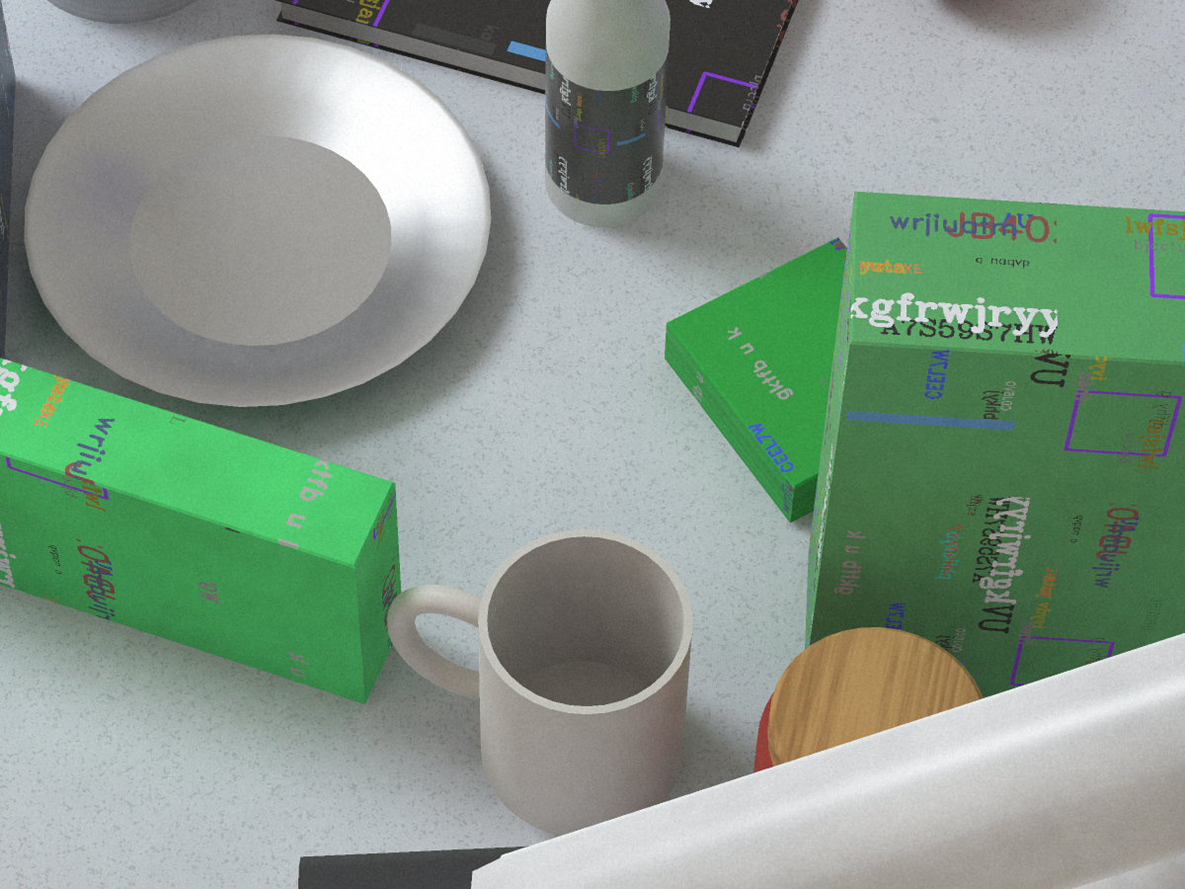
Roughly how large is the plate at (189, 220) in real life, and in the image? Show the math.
Actual span ≈ 18.1 cm
Edge pixels: (25, 220), (490, 220)
Span in pixels = 490 − 25 = 465 px
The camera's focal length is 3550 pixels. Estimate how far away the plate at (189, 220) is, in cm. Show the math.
Distance = focal length × actual span ÷ span in pixels = 3550 × 18.1 ÷ 465 = 138.2 cm
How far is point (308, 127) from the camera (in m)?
1.426
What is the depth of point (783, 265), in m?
1.368
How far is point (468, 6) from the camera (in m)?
1.452
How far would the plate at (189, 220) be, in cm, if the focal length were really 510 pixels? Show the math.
Distance = focal length × actual span ÷ span in pixels = 510 × 18.1 ÷ 465 = 19.9 cm
